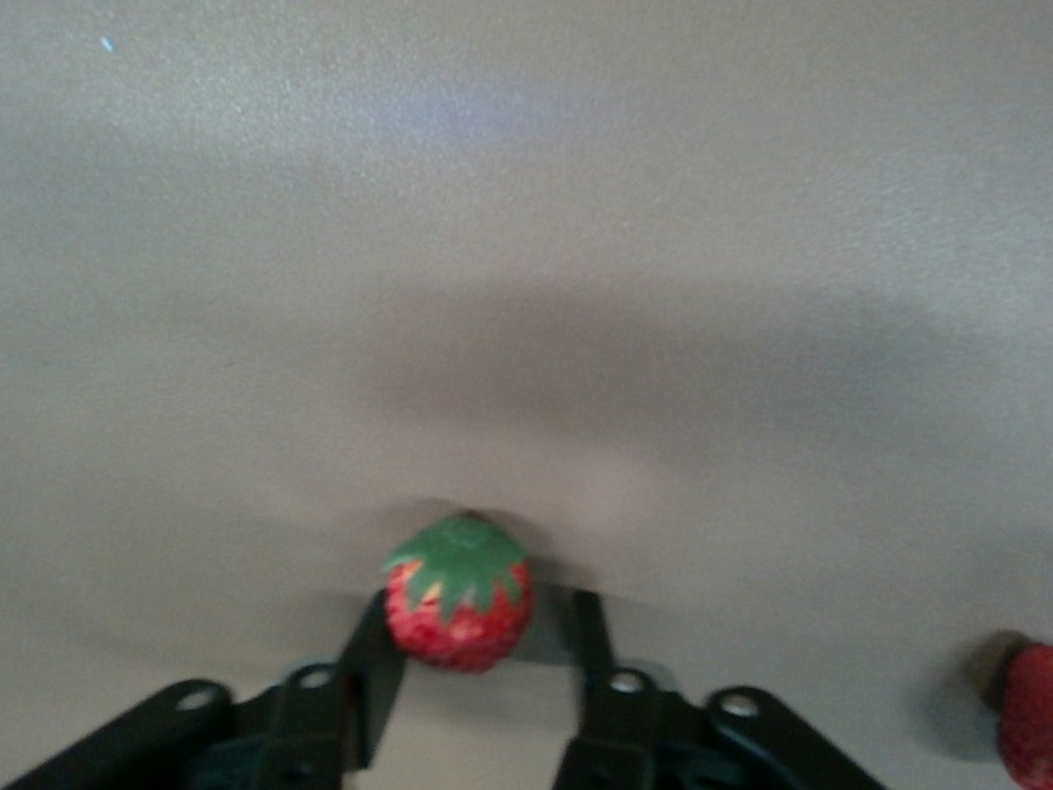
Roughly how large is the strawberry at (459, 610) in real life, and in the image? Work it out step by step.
Physical size ≈ 3.1 cm
Edges: (459, 515), (459, 669)
Apparent size = 669 − 515 = 154 px
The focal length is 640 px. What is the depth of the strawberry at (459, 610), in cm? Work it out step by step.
Distance from the camera = focal length × physical size / apparent size = 640 × 3.1 / 154 = 12.9 cm
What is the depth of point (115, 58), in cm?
12.1
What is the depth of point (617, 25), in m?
0.119
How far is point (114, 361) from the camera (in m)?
0.136
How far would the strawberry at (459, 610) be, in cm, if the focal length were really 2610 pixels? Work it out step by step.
Distance from the camera = focal length × physical size / apparent size = 2610 × 3.1 / 154 = 52.5 cm
